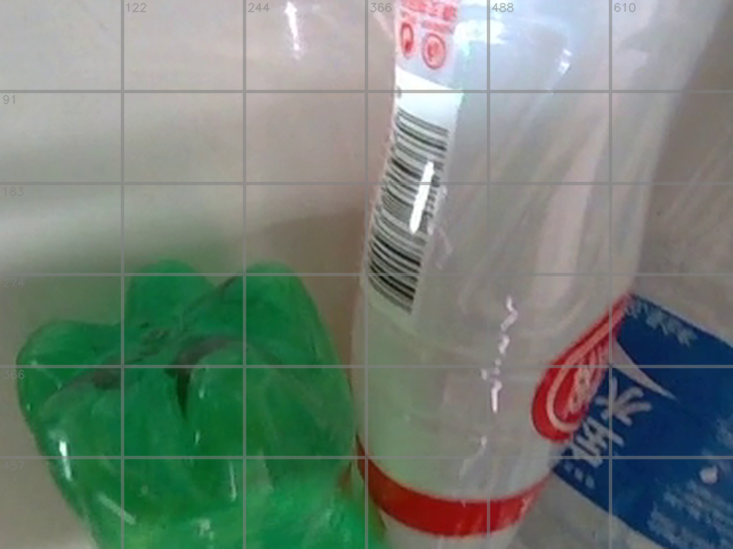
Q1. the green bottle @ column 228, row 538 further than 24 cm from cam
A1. No

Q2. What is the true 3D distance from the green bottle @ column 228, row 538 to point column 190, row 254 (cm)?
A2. Approximately 7 cm

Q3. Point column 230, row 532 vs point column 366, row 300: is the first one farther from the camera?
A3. No

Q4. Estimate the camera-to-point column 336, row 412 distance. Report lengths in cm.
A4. Approximately 13 cm

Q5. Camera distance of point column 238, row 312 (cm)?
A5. Approximately 13 cm

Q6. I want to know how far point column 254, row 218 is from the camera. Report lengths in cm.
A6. Approximately 17 cm

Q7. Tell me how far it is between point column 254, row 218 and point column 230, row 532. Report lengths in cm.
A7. Approximately 7 cm

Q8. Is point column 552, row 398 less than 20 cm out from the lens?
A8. Yes

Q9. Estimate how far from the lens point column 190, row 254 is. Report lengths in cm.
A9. Approximately 17 cm

